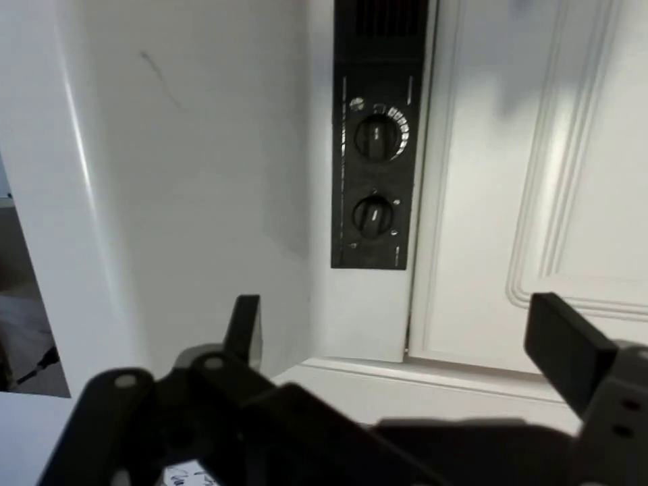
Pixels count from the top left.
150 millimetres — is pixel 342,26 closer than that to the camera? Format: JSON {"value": false}
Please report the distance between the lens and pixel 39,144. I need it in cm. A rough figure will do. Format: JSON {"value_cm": 17}
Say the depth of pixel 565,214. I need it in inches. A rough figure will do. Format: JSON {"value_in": 12}
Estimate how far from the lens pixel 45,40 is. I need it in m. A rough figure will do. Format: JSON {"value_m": 0.16}
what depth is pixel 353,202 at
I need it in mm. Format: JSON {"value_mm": 311}
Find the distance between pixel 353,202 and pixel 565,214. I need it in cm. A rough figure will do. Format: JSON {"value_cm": 13}
